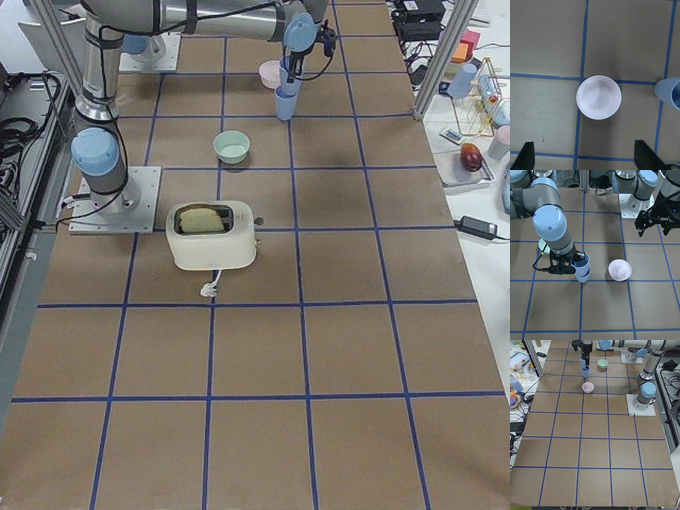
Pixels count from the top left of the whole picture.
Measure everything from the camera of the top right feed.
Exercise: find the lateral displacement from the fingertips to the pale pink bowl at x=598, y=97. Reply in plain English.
About 7.0 cm right.
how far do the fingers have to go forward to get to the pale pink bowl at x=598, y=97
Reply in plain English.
About 31.9 cm.
